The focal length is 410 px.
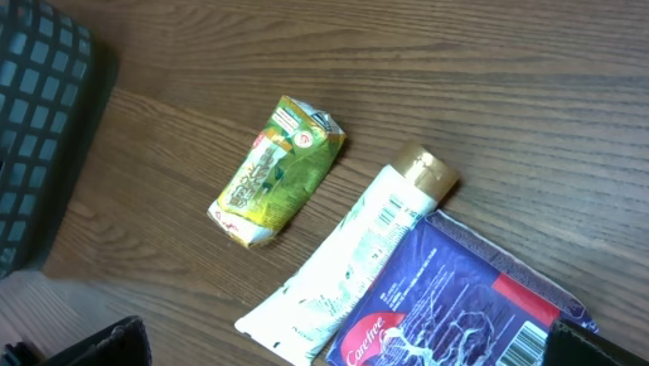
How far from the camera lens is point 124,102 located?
0.551 meters

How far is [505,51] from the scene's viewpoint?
0.317m

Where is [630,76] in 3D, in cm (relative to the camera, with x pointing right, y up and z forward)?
(21.2, 7.4, 27.1)

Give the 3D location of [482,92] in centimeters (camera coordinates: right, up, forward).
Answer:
(12.6, 7.2, 32.0)

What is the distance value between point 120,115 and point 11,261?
22.9 centimetres

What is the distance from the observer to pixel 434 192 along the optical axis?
0.949ft

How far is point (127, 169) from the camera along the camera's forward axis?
1.712ft

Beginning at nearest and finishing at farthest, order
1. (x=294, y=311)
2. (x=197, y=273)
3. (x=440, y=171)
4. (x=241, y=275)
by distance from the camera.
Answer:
(x=440, y=171) < (x=294, y=311) < (x=241, y=275) < (x=197, y=273)

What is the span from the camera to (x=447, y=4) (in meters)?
0.348

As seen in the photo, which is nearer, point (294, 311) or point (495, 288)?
point (495, 288)

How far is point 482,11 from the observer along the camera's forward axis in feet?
1.091

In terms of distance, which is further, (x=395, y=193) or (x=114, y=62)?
(x=114, y=62)

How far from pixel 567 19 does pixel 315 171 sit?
0.758 feet

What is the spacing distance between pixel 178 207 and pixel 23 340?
1.077 feet

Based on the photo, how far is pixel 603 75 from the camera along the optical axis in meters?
0.280

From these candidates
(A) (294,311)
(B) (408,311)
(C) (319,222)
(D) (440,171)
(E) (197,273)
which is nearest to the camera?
(B) (408,311)

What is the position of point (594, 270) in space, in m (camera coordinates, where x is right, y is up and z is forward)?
(0.181, -0.059, 0.262)

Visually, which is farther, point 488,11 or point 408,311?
point 488,11

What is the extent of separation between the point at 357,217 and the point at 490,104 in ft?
0.452

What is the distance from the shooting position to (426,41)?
0.352m

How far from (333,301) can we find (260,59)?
269mm

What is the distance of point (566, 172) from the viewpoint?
28.1 cm

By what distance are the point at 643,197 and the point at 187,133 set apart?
1.428 feet
